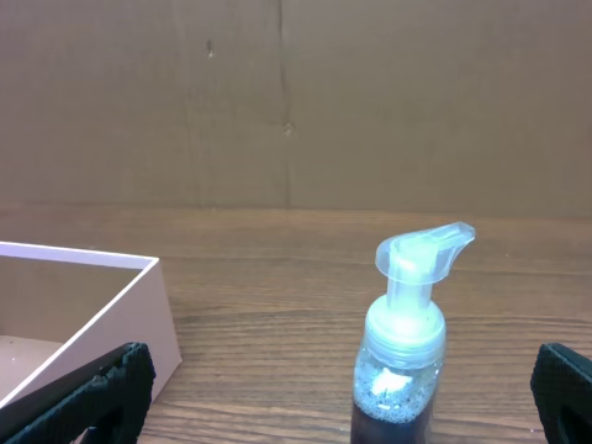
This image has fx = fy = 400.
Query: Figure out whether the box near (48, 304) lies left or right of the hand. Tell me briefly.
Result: The box near (48, 304) is positioned to the gripper's left.
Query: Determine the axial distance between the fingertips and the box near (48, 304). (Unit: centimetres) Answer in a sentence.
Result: To be level with the box near (48, 304), the gripper must still advance 21.0 cm.
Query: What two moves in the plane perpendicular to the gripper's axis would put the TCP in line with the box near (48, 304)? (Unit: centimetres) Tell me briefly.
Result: Shift 25.2 cm left and 13.8 cm down.
